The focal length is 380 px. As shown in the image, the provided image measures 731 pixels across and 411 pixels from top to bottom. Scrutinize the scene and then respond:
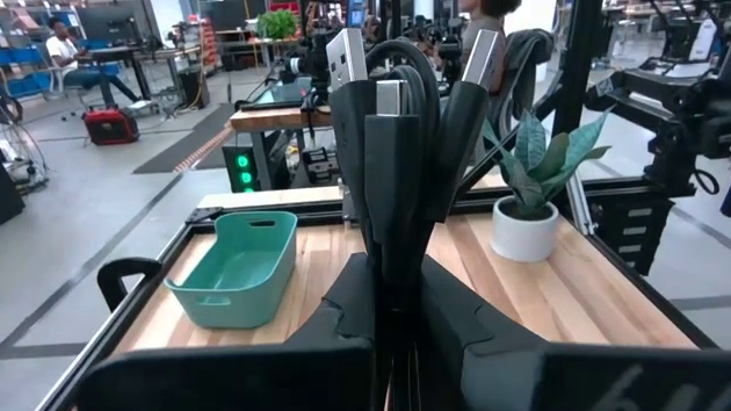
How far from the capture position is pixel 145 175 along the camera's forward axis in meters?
3.329

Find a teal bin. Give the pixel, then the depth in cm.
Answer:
(234,267), 63.2 cm

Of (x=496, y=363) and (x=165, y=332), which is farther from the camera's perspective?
(x=165, y=332)

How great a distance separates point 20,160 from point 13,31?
212.0 centimetres

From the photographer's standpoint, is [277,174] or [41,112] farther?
[41,112]

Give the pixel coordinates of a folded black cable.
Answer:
(404, 102)

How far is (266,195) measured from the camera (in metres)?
0.864

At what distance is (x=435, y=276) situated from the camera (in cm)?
8.9

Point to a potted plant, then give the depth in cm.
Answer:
(530, 190), 55.3 cm

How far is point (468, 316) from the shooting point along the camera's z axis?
6.9 centimetres

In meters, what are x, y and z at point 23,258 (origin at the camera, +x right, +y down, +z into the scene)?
(-2.076, 0.321, 2.268)

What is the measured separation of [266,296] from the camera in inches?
19.38

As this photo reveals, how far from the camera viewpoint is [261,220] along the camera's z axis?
64.0 cm

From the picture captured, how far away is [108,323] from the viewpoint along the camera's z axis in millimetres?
513

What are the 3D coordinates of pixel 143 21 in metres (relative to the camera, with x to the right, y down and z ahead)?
(-2.771, -2.293, 4.678)

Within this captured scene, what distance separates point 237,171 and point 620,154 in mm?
2858

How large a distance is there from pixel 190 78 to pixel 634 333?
563.1 cm

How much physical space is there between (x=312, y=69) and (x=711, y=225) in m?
2.390

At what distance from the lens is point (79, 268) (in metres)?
2.132

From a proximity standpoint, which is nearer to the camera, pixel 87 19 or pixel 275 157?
pixel 275 157
